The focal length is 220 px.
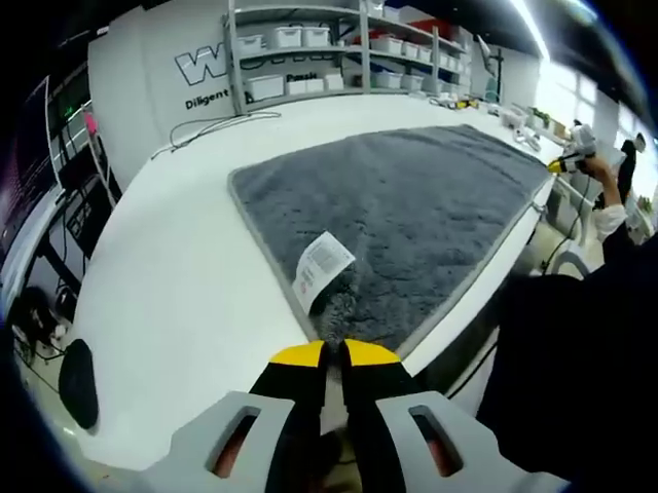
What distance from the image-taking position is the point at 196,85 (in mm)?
1587

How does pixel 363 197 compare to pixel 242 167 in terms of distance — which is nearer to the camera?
pixel 363 197

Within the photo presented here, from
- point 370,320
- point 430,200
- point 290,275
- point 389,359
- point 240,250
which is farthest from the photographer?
point 430,200

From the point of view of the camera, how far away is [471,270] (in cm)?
15.8

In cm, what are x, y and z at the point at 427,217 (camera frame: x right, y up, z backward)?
(9.5, 3.0, -20.7)

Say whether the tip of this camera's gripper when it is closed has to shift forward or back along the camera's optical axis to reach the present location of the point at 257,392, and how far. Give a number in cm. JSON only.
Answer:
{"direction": "back", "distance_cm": 6.4}

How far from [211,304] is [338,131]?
17.51 inches

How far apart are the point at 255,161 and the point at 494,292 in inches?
15.55

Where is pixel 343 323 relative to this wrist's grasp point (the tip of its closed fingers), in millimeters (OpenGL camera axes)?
(9, 2, -10)

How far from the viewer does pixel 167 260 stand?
19.1 centimetres

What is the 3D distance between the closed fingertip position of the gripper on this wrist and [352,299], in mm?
31

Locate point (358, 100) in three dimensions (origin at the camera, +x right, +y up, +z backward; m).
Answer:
(0.127, 0.746, -0.928)

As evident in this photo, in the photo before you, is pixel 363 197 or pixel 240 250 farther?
pixel 363 197

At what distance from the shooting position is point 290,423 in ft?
0.157

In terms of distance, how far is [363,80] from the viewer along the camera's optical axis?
205.6 cm

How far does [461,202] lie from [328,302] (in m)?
0.197

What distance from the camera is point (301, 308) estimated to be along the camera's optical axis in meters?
0.147

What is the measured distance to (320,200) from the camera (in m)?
0.237

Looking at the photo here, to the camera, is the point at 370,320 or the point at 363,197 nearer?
the point at 370,320

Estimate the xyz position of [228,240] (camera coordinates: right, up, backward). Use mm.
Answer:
(-107, 6, -205)

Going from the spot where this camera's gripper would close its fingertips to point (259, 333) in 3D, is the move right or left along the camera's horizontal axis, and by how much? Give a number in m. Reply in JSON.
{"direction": "left", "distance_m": 0.048}

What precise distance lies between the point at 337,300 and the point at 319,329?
24 millimetres

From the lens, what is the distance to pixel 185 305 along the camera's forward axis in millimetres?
151

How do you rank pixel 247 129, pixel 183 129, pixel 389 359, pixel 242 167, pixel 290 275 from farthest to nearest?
pixel 183 129, pixel 247 129, pixel 242 167, pixel 290 275, pixel 389 359

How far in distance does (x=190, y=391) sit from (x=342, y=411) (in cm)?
10.3

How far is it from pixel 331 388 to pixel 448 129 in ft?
2.028

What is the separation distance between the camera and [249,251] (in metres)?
0.193
